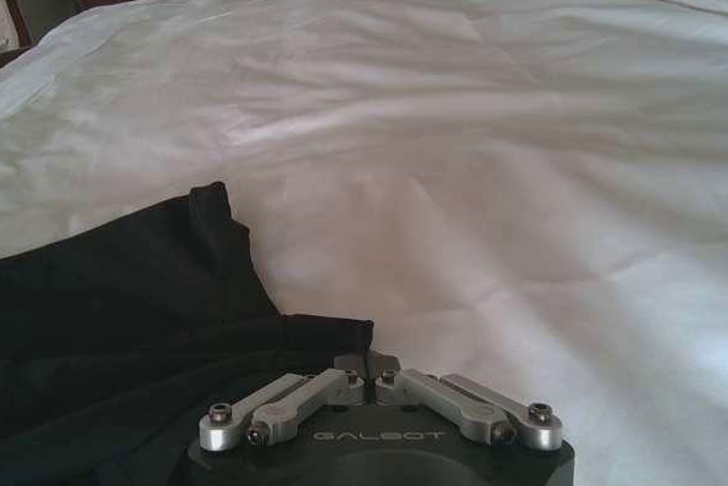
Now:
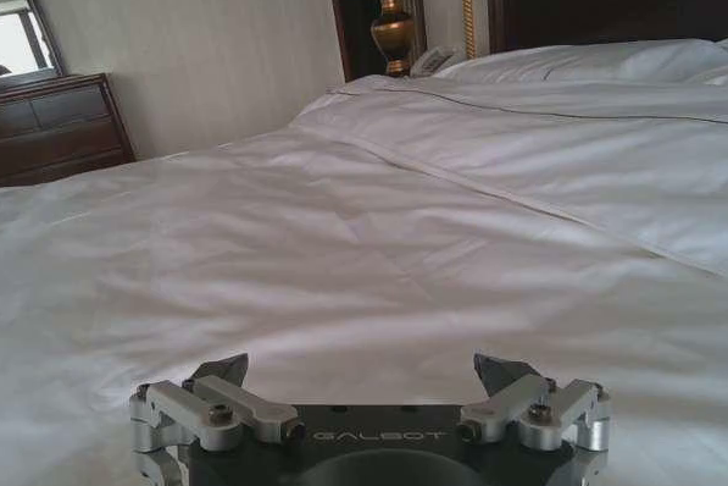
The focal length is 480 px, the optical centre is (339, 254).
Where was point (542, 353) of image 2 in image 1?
[636, 124]
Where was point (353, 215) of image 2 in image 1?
[481, 16]
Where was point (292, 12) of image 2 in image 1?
out of view
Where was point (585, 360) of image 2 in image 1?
[681, 130]
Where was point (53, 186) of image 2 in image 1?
out of view
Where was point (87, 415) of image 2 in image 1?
[214, 145]
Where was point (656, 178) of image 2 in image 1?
out of view
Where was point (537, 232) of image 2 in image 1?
[687, 31]
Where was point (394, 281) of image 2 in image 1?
[505, 69]
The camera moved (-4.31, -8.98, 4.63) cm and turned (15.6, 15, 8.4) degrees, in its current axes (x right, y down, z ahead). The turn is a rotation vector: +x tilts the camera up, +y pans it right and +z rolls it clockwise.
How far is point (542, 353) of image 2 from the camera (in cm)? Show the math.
In image 1: (636, 124)
Lens distortion: small
Without the rotation = (636, 124) rotated by (-15.6, -15, -8.4) degrees = (466, 237)
Shift in y = 237 - 353 = -116 px
Pixels from centre = 237 - 254 = -17 px
Depth = (focal length * move down - pixels from centre * move ahead) / shift = (480 * (-8.98) - (-17) * 4.63) / (-116) = (-4310.4 - (-78.71)) / (-116) = -4231.69 / (-116) = 36.5 cm
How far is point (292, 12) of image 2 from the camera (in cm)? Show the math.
In image 1: out of view, so can't triangulate
Depth by eye: about 324.3 cm
